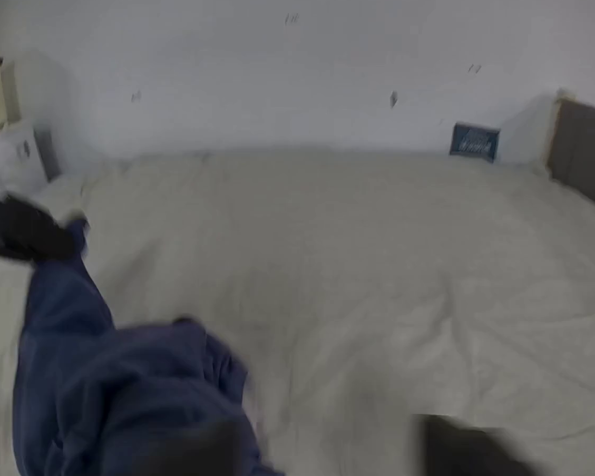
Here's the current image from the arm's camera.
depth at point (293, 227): 47 centimeters.
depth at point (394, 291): 33 centimeters.
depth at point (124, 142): 117 centimeters.
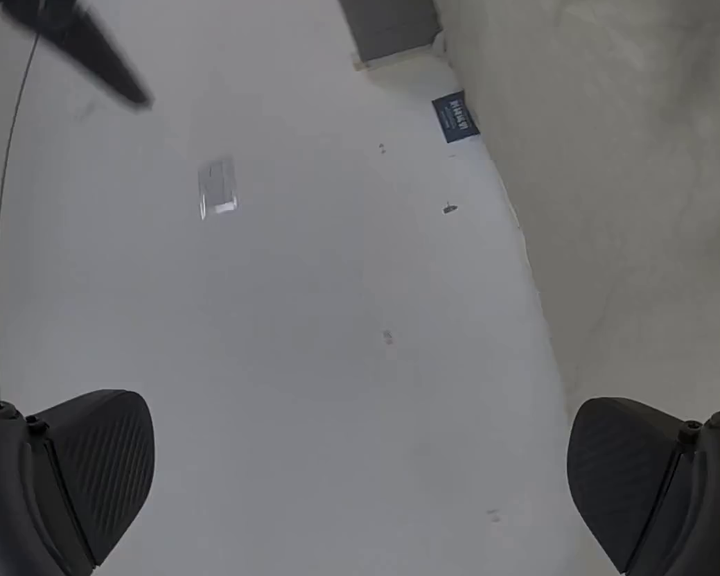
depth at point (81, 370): 146 centimeters.
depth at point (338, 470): 118 centimeters.
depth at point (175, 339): 136 centimeters.
